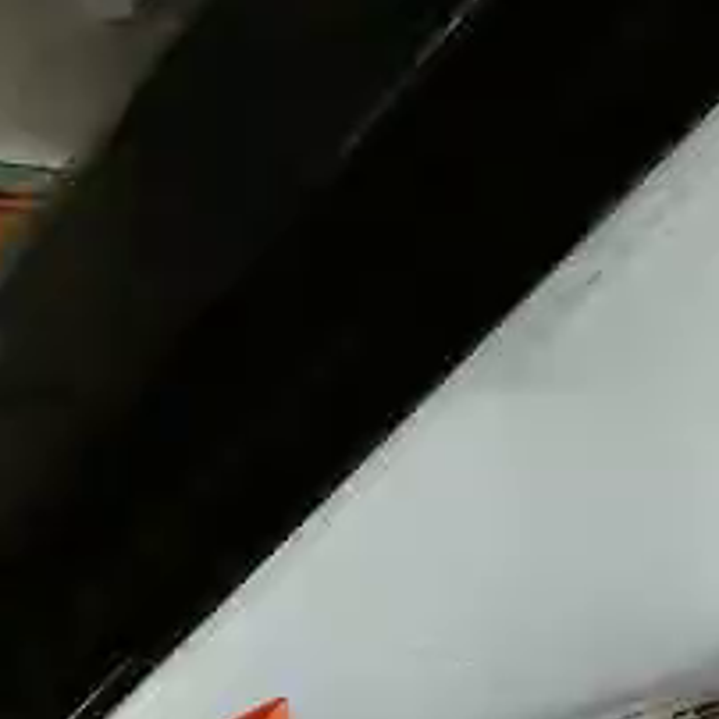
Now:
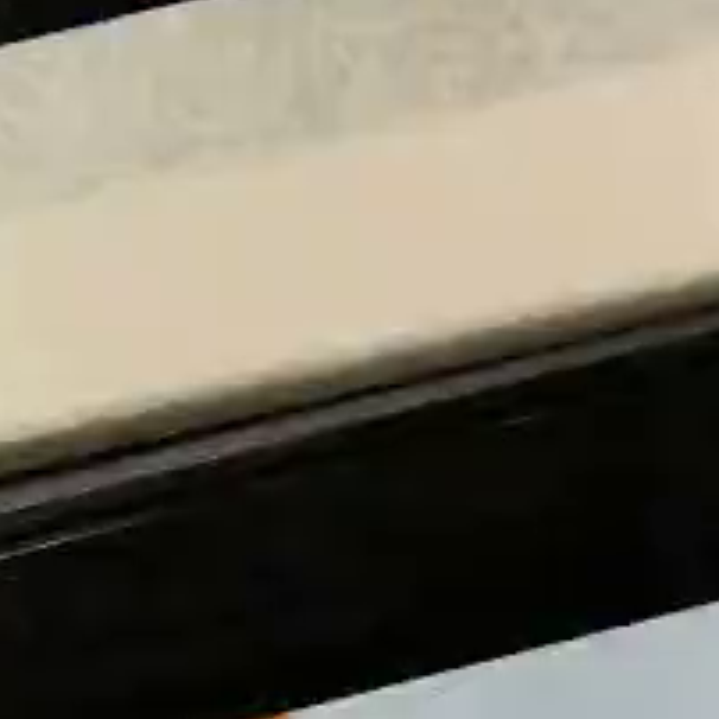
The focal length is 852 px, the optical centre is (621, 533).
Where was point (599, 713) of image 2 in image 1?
[575, 420]
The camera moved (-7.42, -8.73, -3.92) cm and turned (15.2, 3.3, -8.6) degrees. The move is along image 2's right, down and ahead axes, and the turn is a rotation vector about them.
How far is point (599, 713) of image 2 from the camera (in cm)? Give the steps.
Match in image 1: (575, 420)
Lens distortion: small
With the camera's turn undone = (575, 420) rotated by (-15.2, -3.3, 8.6) degrees = (526, 637)
Disparity in y = 637 - 713 = -76 px
Pixels from centre = 637 - 533 = 104 px
Depth = (focal length × move down - pixels from centre × move ahead) / disparity = (852 × (-8.73) - 104 × (-3.92)) / (-76) = (-7437.96 - (-407.68)) / (-76) = -7030.28 / (-76) = 92.5 cm
